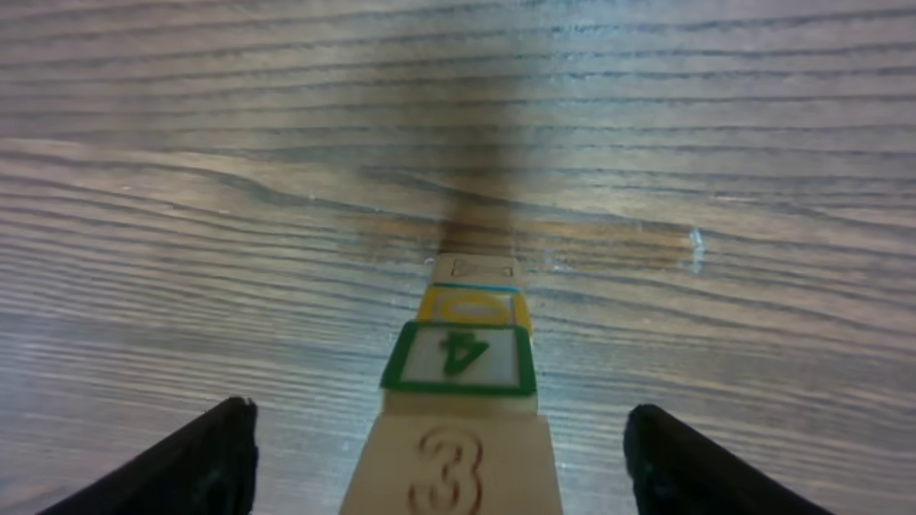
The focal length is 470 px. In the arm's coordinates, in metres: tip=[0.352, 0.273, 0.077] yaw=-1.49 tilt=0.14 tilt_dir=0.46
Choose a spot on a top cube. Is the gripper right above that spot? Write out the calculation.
Top cube: pixel (491, 272)
Where the gripper would land: (453, 425)
Gap right in the picture ~ 0.009 m
Gap up in the picture ~ 0.010 m
Picture right, in the arm's axes = (cos(yaw), sin(yaw)) = (cos(-1.49), sin(-1.49)) = (0.081, -0.997)
Picture up, in the arm's axes = (-sin(yaw), cos(yaw)) = (0.997, 0.081)
Move = gap right * picture right + gap up * picture up = 0.009 * (0.081, -0.997) + 0.010 * (0.997, 0.081) = (0.011, -0.008) m
Goal = tip + move = (0.352, 0.273) + (0.011, -0.008) = (0.363, 0.265) m
Distance to move = sqrt(0.011**2 + (-0.008)**2) = 0.014 m
Lined up (within 0.02 m)? 0.014 < 0.02, so yes
